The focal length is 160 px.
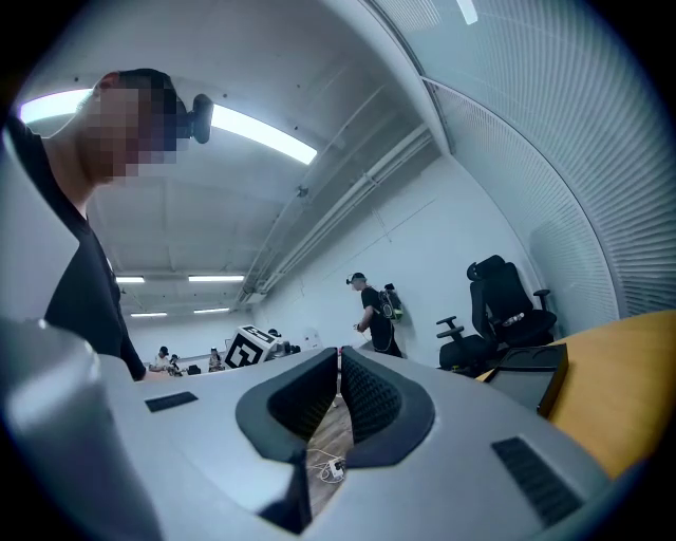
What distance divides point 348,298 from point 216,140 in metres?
3.215

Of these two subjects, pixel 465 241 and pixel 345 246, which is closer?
pixel 465 241

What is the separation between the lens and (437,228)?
5.950ft

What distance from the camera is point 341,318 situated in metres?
2.913

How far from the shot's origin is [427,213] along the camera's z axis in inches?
74.94

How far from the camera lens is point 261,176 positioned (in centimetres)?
233.1

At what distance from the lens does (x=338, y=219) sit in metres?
2.528

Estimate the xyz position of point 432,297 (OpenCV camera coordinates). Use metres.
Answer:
(1.189, 0.362, 1.853)

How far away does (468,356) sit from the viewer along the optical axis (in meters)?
1.042

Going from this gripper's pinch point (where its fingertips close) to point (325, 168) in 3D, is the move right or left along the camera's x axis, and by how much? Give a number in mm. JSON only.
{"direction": "left", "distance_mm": 214}

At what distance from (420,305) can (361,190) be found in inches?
70.31

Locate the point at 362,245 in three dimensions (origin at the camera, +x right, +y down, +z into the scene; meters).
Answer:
(0.394, -0.391, 2.630)

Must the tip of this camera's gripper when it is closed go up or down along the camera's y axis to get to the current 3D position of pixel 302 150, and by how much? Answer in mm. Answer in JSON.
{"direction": "up", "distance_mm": 1308}

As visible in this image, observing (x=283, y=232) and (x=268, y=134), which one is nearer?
(x=268, y=134)

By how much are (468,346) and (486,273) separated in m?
0.793

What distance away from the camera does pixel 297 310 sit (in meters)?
3.935

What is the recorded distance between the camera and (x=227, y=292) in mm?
4828

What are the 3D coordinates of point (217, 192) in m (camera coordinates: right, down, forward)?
(-2.102, -1.314, 2.207)

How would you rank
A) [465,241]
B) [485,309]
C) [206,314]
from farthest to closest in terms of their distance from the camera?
[206,314], [465,241], [485,309]

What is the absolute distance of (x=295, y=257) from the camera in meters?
3.226

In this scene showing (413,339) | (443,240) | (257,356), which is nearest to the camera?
(257,356)

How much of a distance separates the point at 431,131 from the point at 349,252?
7.105 feet

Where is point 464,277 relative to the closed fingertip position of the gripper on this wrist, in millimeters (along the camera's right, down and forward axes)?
(1470, 44, 1487)

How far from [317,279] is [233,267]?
2.737 meters

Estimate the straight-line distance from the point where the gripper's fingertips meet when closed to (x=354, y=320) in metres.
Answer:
2.746

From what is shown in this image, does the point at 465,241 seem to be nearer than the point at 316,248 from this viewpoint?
Yes

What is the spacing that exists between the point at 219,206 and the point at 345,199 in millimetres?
2342
